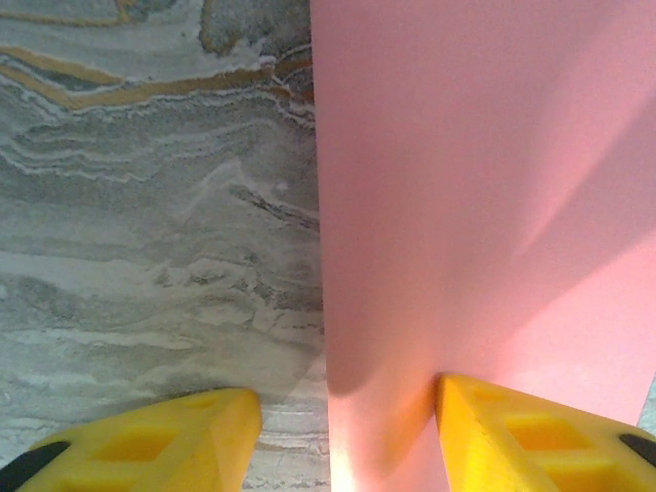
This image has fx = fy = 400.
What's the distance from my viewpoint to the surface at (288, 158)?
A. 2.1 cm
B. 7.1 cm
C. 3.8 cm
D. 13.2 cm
B

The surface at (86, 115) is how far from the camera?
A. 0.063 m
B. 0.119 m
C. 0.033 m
A

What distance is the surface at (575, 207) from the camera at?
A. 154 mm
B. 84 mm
B

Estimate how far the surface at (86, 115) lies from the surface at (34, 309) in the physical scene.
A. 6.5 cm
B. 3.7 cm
B

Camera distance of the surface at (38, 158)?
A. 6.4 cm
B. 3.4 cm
A

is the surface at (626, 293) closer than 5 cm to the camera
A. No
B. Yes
A

